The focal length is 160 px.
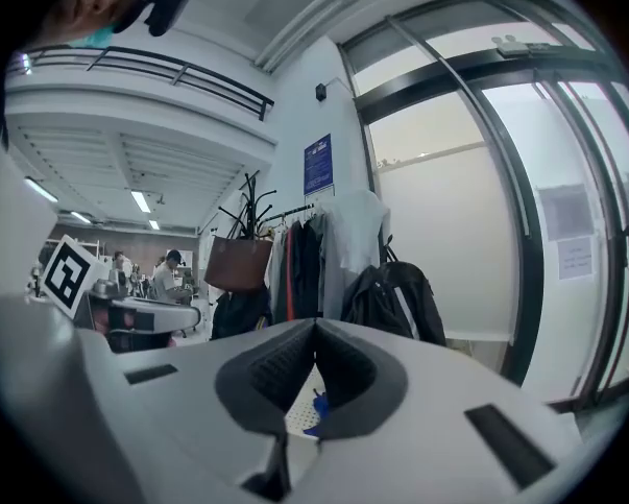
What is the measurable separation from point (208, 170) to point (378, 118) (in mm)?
2482

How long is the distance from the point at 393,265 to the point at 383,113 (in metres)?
1.42

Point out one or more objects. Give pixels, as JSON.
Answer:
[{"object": "blue towel", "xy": [317, 405]}]

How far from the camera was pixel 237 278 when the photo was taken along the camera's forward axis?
734 mm

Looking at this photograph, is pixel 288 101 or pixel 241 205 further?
pixel 288 101

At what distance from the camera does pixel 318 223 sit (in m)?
0.77

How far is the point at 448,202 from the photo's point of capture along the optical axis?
804mm

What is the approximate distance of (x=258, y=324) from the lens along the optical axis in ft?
2.55

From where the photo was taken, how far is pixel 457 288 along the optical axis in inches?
29.97

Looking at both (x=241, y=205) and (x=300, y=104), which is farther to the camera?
(x=300, y=104)

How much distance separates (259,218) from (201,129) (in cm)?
127.2

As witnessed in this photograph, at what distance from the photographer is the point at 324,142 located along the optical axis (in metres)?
1.08

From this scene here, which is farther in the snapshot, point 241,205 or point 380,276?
point 241,205

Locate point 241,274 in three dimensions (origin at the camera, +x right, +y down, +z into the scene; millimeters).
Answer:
(-363, 116, 741)

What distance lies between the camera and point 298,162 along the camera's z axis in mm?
1297

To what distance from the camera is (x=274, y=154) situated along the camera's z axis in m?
1.64

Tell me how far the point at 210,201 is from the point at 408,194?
3.86 meters

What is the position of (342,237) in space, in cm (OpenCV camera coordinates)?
(14.1, -7.3, 77.9)
